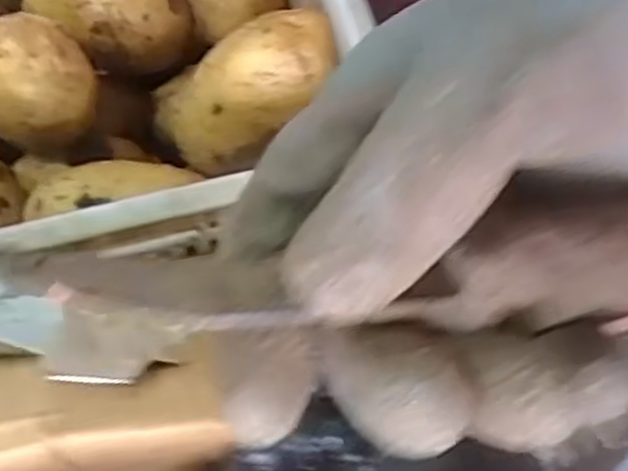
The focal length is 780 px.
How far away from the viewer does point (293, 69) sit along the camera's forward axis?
0.476 m

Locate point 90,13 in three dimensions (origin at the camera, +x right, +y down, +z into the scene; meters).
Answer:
(-0.162, -0.161, 0.553)

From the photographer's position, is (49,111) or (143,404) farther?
(49,111)

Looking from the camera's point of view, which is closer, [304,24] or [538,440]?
[538,440]

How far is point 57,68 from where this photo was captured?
0.486 metres

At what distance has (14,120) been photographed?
492 millimetres

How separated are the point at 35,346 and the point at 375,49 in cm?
23.0

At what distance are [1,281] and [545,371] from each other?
0.313m

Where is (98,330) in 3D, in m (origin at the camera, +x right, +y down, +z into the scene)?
(-0.099, 0.043, 0.359)

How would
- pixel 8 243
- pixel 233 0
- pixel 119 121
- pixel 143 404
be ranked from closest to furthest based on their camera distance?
pixel 143 404, pixel 8 243, pixel 233 0, pixel 119 121

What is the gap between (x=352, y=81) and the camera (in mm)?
182

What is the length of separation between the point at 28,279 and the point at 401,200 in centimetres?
30.1

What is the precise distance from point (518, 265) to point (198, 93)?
1.217 ft

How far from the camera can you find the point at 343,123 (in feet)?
0.583

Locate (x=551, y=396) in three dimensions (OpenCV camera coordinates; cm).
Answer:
(4.8, 3.2, 16.4)

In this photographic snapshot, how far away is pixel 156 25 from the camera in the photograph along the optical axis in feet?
1.896

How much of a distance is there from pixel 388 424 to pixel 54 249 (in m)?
0.289

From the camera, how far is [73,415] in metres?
0.306

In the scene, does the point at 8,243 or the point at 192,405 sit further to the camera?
the point at 8,243

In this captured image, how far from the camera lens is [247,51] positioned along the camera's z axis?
0.477 m

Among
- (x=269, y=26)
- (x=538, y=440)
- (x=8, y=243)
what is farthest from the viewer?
(x=269, y=26)

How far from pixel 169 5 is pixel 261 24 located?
0.426ft

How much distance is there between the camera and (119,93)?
0.639 metres
